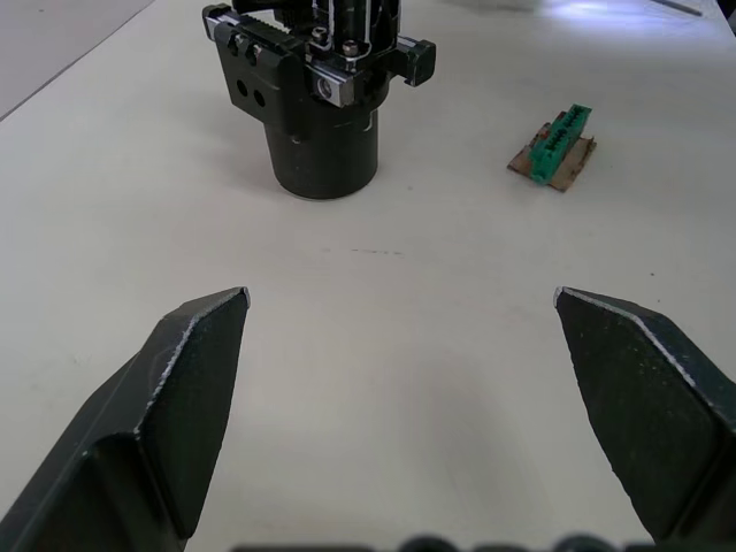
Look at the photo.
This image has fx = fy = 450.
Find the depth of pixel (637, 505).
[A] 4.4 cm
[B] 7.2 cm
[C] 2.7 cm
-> [B] 7.2 cm
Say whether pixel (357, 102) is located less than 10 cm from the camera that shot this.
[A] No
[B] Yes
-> [A] No
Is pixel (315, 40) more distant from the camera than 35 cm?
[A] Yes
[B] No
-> [B] No
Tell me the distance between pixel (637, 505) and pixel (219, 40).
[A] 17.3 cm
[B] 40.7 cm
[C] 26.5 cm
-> [A] 17.3 cm
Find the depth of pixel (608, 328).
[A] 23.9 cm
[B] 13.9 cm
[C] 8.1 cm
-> [C] 8.1 cm
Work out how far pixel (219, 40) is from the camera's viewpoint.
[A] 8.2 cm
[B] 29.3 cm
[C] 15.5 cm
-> [C] 15.5 cm
